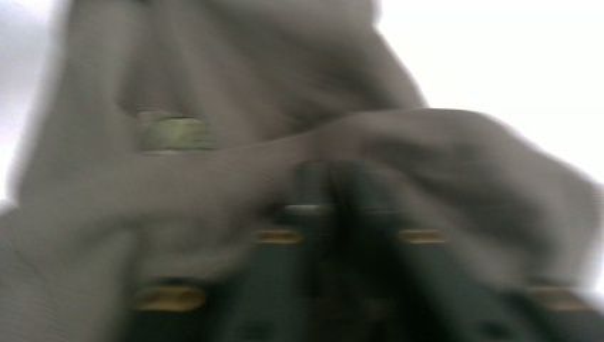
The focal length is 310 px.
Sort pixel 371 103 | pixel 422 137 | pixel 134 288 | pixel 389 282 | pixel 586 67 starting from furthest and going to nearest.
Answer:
pixel 586 67 → pixel 371 103 → pixel 422 137 → pixel 134 288 → pixel 389 282

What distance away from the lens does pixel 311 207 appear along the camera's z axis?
8.1cm

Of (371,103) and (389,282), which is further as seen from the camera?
(371,103)

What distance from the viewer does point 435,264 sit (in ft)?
0.20

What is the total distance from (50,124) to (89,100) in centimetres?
1.8

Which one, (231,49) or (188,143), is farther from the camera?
(231,49)

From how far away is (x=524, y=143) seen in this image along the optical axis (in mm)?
130

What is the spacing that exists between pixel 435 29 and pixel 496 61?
4.1 cm

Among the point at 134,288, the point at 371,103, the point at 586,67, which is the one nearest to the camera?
the point at 134,288

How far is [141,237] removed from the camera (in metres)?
0.10

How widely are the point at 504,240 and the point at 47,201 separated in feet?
0.52

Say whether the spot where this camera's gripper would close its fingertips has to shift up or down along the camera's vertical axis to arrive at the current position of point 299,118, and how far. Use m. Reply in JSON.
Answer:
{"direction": "up", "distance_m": 0.031}

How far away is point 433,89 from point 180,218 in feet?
0.47

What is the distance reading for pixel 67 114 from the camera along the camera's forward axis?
0.13 metres

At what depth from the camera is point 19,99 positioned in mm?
158

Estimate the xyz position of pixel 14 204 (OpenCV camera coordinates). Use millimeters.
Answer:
(-102, 12, 110)

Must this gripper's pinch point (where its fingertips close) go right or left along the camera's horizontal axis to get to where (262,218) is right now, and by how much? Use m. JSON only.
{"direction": "left", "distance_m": 0.023}

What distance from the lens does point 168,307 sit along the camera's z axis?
0.181 feet

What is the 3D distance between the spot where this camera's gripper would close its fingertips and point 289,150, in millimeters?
23

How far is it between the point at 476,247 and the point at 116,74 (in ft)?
0.54

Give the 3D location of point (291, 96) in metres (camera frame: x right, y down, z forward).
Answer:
(-0.005, -0.035, 0.147)

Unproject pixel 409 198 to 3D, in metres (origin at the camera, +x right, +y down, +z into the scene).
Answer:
(0.039, 0.010, 0.111)

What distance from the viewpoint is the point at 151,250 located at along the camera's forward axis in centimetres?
10.2

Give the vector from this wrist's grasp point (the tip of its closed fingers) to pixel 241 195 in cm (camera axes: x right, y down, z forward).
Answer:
(-3.0, 0.2, -0.3)

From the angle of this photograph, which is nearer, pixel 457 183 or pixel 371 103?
pixel 457 183

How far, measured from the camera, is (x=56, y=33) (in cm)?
18.1

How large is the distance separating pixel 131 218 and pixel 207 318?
0.212 feet
